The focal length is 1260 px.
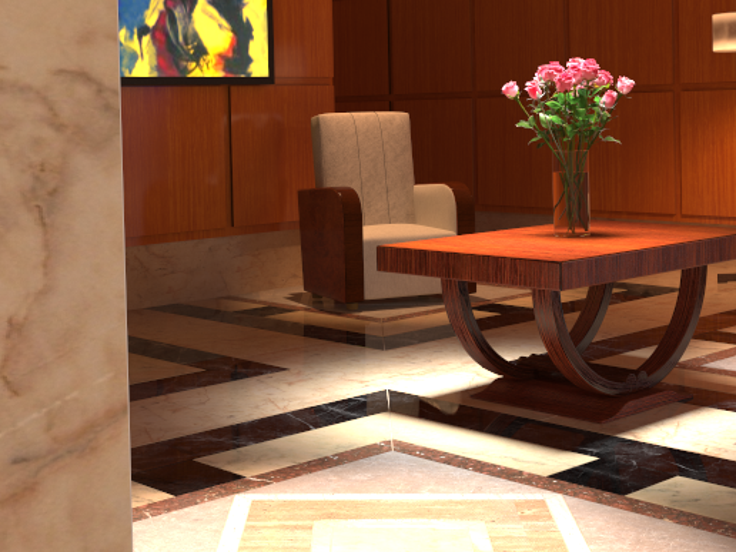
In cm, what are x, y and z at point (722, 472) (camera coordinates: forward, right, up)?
(347, 92, -51)

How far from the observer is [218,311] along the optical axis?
6.25 meters

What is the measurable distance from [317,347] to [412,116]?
14.4ft

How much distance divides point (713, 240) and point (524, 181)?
4569 mm

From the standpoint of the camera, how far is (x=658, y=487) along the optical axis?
335cm

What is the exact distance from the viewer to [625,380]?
13.6ft

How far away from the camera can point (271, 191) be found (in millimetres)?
6891

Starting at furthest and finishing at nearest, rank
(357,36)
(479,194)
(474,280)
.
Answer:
(357,36)
(479,194)
(474,280)

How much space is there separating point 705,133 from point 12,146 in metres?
7.53

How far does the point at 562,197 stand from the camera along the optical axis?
4.25m

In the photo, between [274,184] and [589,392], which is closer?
[589,392]

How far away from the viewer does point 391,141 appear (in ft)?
21.9

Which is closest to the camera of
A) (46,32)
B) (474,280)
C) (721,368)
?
(46,32)

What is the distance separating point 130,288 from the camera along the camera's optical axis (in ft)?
20.8

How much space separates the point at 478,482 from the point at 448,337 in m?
2.11

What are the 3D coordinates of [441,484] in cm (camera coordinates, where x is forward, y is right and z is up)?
(337, 19, -53)

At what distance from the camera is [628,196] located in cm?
816

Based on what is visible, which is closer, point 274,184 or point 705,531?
point 705,531

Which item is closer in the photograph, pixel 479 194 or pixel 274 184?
pixel 274 184

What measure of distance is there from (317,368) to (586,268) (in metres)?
1.45

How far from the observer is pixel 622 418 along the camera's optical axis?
405 centimetres

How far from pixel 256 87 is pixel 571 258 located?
3423 millimetres

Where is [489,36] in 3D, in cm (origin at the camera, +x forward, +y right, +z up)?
(879, 85, 167)
